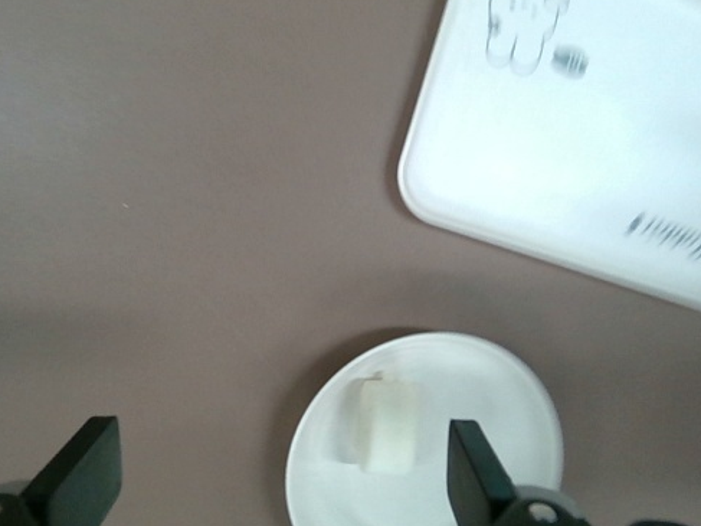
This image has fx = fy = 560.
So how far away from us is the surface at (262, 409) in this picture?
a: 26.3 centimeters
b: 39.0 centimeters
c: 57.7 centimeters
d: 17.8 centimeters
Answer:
b
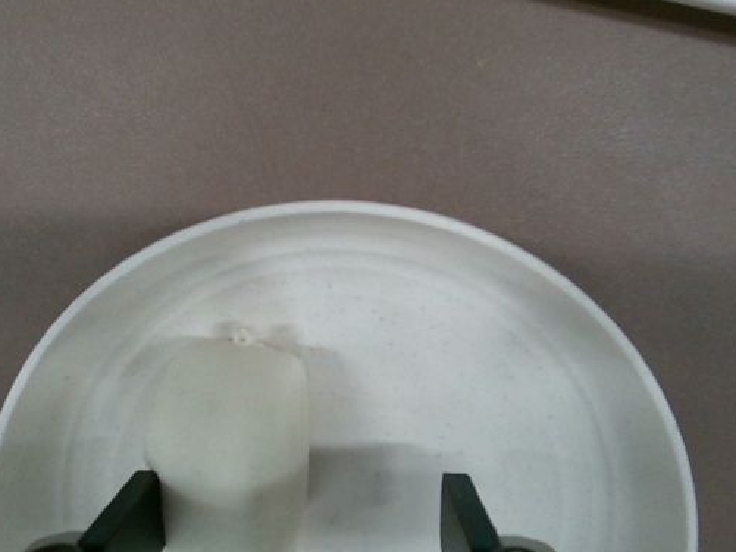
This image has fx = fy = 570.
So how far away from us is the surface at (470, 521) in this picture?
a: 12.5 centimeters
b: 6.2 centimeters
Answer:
a
